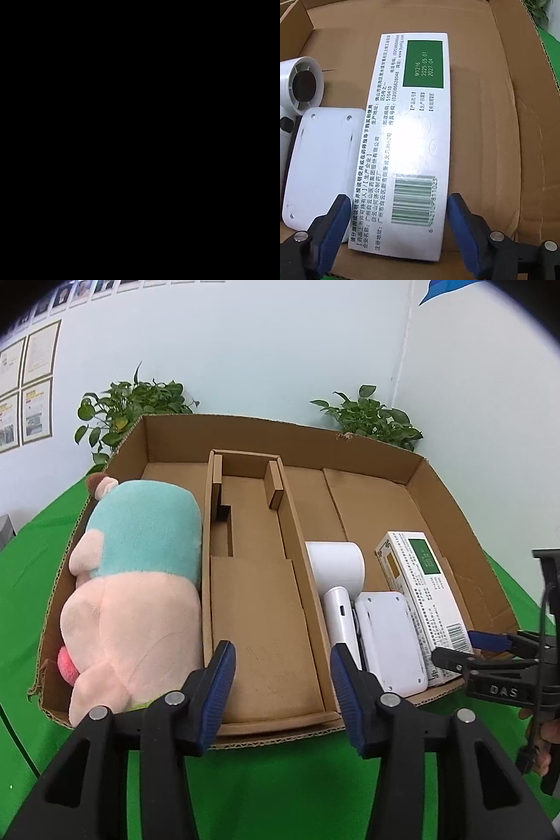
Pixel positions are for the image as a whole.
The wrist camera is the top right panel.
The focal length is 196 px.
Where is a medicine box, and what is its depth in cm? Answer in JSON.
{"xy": [414, 129], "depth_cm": 15.0}
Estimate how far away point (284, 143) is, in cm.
16.7
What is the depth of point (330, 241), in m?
0.083
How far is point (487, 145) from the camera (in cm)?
16.6
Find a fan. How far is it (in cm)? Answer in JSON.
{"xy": [286, 116], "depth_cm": 17.0}
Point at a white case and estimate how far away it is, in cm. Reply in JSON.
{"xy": [324, 160], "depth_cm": 15.7}
